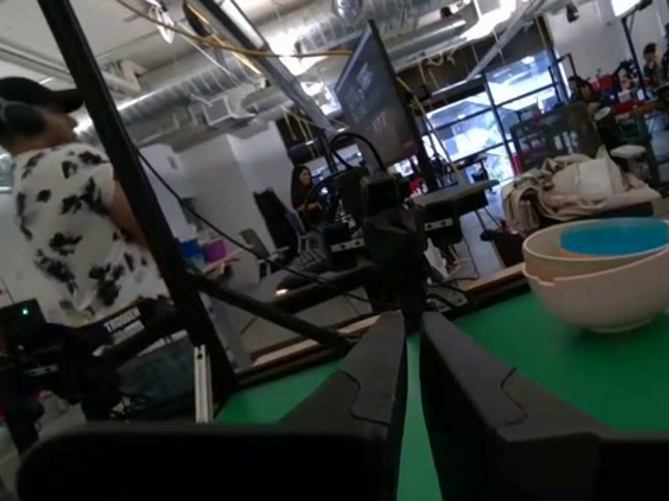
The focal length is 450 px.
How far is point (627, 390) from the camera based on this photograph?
398 mm

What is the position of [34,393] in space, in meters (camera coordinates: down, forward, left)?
(0.234, 0.767, 0.490)

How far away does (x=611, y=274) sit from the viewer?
44.6cm

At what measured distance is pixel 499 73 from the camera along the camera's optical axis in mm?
4425

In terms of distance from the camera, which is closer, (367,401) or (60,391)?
(367,401)

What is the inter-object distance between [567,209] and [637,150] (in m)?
0.498

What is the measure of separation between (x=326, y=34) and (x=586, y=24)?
8.604 feet

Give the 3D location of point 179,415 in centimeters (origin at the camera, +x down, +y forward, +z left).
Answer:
(28.0, 78.2, 26.2)

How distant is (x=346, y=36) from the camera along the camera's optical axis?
11.988ft

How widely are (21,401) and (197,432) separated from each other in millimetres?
907

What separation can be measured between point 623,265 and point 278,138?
435.6cm

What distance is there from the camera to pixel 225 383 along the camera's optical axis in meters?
0.769

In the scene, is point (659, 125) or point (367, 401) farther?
point (659, 125)

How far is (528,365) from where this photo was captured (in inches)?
20.14

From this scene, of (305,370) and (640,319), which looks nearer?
(640,319)

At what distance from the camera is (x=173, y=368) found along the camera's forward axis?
85.7 centimetres

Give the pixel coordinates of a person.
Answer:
[71,238]

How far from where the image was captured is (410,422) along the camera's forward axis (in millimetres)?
500
